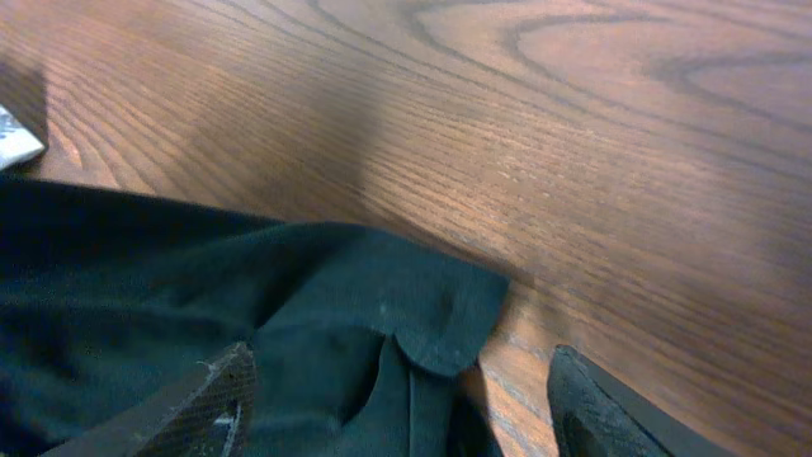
Query: How much distance separates the camera from the black fabric at column 147, row 279?
Result: Approx. 10.3 in
Query: Checking alignment with the black fabric at column 147, row 279: does the arm go left or right?
Result: Left
